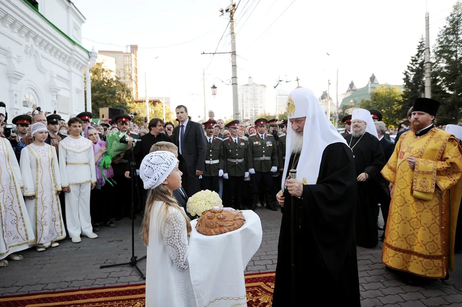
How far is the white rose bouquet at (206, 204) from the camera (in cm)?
318.2
